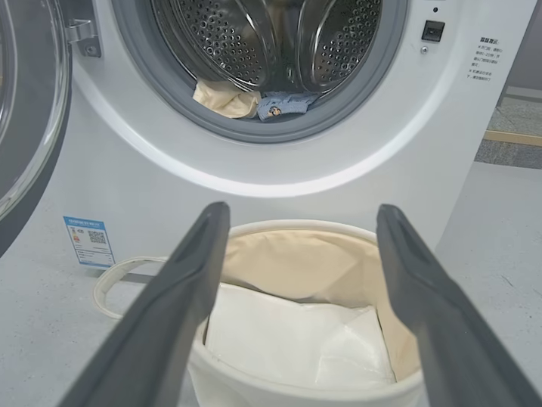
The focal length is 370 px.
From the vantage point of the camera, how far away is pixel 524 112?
3.883ft

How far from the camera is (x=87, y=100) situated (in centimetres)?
49.5

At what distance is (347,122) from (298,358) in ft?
1.089

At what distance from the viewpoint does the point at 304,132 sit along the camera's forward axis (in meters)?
0.497

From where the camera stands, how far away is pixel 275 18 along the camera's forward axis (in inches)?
28.83

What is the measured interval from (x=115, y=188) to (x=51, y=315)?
264 millimetres

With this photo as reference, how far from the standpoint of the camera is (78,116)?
0.514 m

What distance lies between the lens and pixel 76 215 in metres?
0.637

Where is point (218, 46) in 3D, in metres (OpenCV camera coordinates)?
(-0.114, -0.339, 0.797)

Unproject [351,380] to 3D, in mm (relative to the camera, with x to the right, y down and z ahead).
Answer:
(109, 238, 509)

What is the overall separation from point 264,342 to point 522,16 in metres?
0.511

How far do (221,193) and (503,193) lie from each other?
2.857 ft

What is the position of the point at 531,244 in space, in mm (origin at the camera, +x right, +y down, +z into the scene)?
(636, 105, 848)

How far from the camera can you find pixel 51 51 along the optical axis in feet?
1.090

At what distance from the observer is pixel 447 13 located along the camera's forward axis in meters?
0.378

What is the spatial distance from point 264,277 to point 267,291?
0.093 ft

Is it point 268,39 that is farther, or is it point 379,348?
point 268,39

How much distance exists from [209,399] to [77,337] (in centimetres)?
34.9

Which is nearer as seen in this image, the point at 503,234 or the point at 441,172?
the point at 441,172

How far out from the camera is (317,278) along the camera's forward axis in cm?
57.8

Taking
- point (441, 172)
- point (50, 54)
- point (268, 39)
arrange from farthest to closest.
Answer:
point (268, 39)
point (441, 172)
point (50, 54)

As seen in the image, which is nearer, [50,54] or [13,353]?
[50,54]

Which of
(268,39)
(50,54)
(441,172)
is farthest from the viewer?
(268,39)
